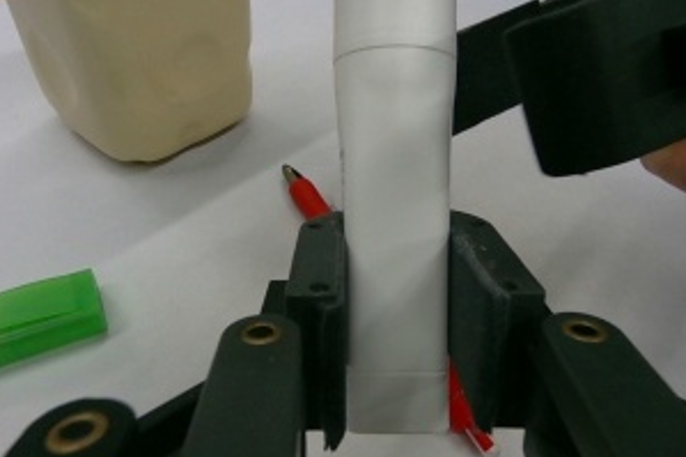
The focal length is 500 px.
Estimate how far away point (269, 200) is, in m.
0.23
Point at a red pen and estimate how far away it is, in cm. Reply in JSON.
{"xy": [306, 196], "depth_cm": 22.1}
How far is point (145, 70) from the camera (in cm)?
19.8
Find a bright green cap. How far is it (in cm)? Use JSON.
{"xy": [44, 315], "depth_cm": 16.3}
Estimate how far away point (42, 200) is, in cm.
21.9
